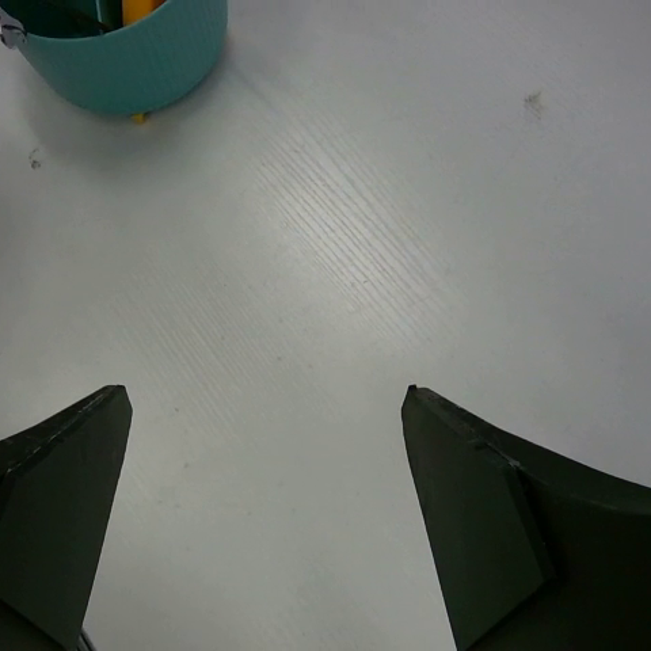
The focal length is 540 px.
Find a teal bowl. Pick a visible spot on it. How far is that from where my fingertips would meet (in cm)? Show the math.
Where the fingertips would meet: at (262, 398), depth ≈ 14.9 cm
Teal bowl: at (136, 68), depth ≈ 31.8 cm
Forward = object depth - fingertip depth = 31.8 - 14.9 = 16.9 cm
Right of the fingertips ≈ -7.6 cm
Down from the fingertips ≈ -17.3 cm
Distance = √(forward² + right² + down²) = √(16.9² + (-7.6)² + (-17.3)²) = 25.4 cm
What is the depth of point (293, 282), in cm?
35.1
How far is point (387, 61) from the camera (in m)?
0.379
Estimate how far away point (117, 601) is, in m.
0.319
